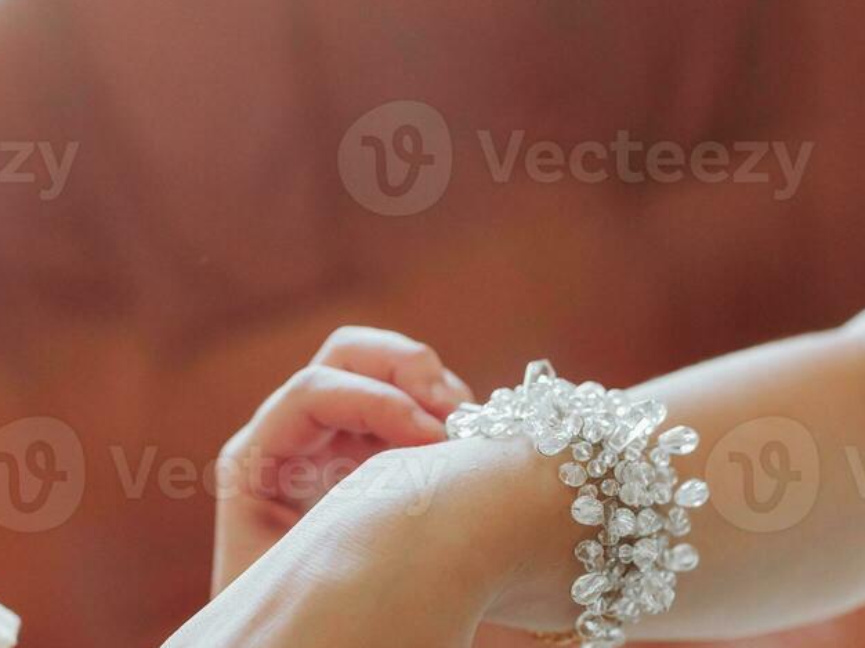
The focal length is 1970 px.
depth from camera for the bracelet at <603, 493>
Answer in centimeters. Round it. 44 centimeters.
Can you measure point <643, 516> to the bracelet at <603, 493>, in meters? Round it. 0.01 meters.
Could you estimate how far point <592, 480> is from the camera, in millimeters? 441 millimeters.
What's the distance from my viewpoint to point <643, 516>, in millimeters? 446 millimeters.
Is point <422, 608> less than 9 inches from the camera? No.
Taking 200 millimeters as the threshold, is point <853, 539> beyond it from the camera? Yes.
